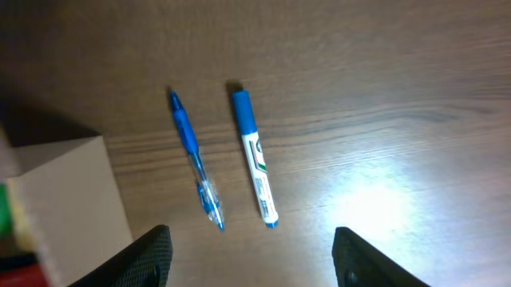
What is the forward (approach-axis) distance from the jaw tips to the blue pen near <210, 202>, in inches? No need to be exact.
5

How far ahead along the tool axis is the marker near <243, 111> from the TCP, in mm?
145

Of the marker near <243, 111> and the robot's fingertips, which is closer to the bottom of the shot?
the robot's fingertips

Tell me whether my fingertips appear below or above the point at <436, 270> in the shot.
above

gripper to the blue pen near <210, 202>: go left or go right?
left

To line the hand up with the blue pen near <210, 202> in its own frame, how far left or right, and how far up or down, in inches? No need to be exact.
2 to the left; 3 down

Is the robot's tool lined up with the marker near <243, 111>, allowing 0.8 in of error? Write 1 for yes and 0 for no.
1

